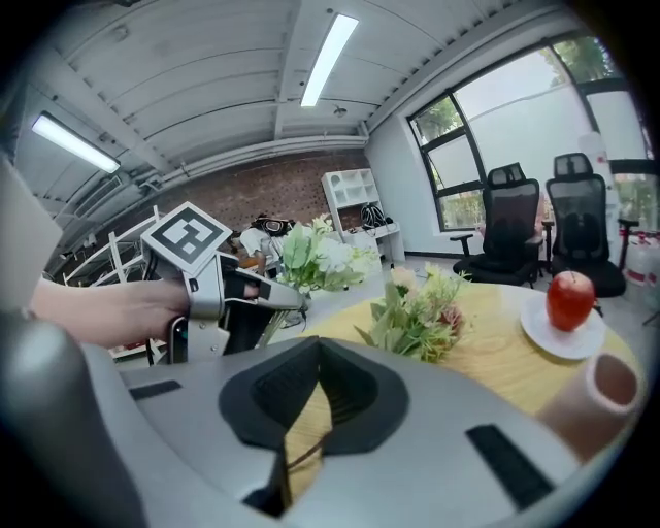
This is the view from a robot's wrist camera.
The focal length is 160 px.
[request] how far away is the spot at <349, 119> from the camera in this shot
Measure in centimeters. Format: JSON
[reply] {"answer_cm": 230.1}
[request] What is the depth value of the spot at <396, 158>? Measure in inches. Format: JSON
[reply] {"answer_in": 95.2}
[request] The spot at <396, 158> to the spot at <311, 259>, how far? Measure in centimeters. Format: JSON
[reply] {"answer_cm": 325.0}
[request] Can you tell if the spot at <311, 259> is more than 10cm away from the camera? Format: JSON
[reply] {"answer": true}
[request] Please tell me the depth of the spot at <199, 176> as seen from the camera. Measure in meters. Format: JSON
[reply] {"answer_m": 2.007}
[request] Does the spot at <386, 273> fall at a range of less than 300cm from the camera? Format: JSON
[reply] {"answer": true}
